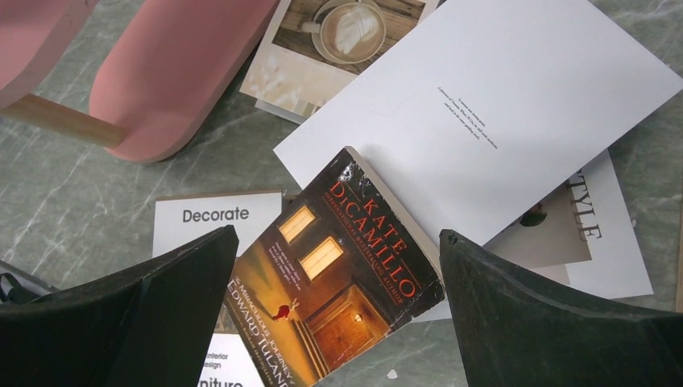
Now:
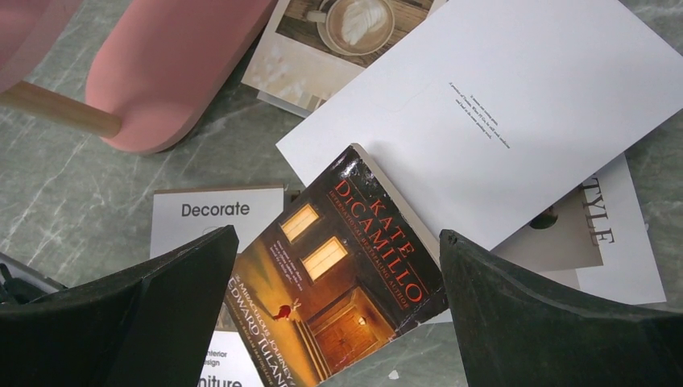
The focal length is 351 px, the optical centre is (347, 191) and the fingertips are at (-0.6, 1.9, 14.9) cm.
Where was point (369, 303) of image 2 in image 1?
[365, 300]
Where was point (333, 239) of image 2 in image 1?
[329, 239]
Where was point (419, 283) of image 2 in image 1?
[412, 278]
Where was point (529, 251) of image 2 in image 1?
[519, 247]
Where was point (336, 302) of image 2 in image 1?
[333, 300]
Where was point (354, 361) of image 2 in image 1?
[352, 357]
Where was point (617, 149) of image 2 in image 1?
[599, 147]
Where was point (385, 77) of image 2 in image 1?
[377, 83]
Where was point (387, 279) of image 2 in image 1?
[381, 276]
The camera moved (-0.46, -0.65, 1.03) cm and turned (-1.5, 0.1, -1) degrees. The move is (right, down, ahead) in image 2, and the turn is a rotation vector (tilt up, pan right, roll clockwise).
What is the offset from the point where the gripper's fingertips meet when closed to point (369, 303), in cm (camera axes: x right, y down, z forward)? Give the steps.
Same point in image 1: (365, 300)
Lens distortion: small
With the camera's turn undone = (365, 300) rotated by (1.5, -0.1, 1) degrees = (362, 290)
Disparity in y = 290 - 303 = -13 px
Pixels from centre = 290 - 191 = 99 px
Depth = (focal length * move down - pixels from centre * move ahead) / disparity = (351 * (-0.65) - 99 * 1.03) / (-13) = (-228.15 - 101.97) / (-13) = -330.12 / (-13) = 25.4 cm
Right of the camera = (x - centre x) * depth / focal length = (369 - 347) * 25.4 / 351 = 1.6 cm
Down from the camera = (y - centre y) * depth / focal length = (303 - 191) * 25.4 / 351 = 8.1 cm
Offset = (right, down, depth) - fingertips = (1.6, 8.1, 25.4) - (-0.6, 1.9, 14.9) = (2.2, 6.2, 10.5) cm
Would closing now pinch that exact spot? no
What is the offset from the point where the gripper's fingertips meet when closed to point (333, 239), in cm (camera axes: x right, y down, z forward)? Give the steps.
Same point in image 1: (329, 239)
Lens distortion: small
With the camera's turn undone = (329, 239) rotated by (1.5, -0.1, 1) degrees = (328, 229)
Disparity in y = 229 - 239 = -10 px
Pixels from centre = 229 - 191 = 38 px
Depth = (focal length * move down - pixels from centre * move ahead) / disparity = (351 * (-0.65) - 38 * 1.03) / (-10) = (-228.15 - 39.14) / (-10) = -267.29 / (-10) = 26.7 cm
Right of the camera = (x - centre x) * depth / focal length = (333 - 347) * 26.7 / 351 = -1.1 cm
Down from the camera = (y - centre y) * depth / focal length = (239 - 191) * 26.7 / 351 = 3.7 cm
Offset = (right, down, depth) - fingertips = (-1.1, 3.7, 26.7) - (-0.6, 1.9, 14.9) = (-0.5, 1.8, 11.8) cm
Would closing now pinch that exact spot? no
